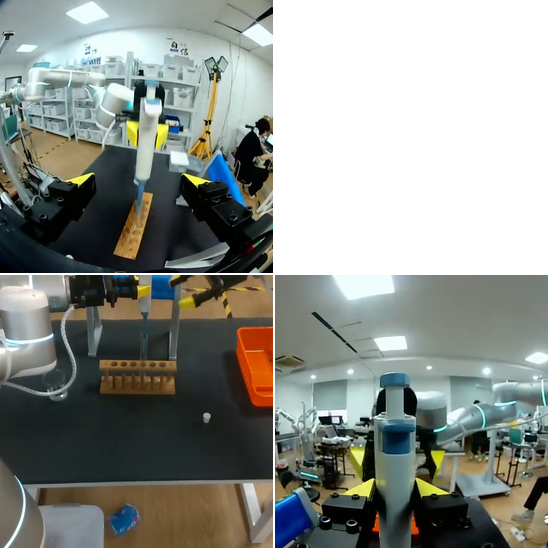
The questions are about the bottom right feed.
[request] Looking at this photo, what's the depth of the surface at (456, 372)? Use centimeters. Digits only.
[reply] 497.1
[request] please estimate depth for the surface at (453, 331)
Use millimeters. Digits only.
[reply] 2540
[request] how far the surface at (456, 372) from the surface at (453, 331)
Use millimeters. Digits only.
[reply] 2538
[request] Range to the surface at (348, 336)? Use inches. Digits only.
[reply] 99.1
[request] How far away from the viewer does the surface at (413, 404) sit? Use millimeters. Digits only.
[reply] 266
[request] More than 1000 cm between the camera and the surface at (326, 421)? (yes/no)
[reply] no
